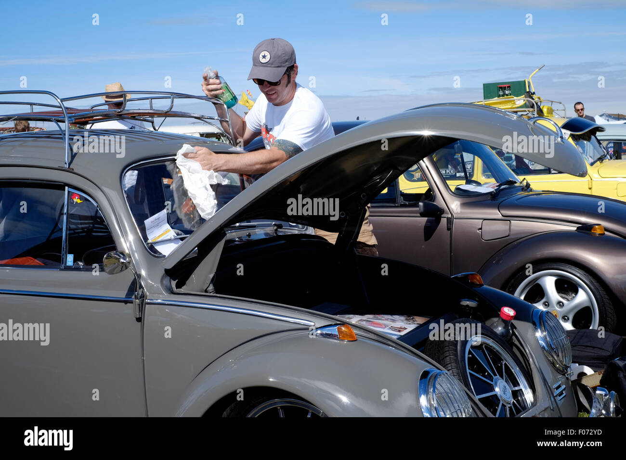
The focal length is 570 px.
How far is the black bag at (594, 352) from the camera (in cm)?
382.4
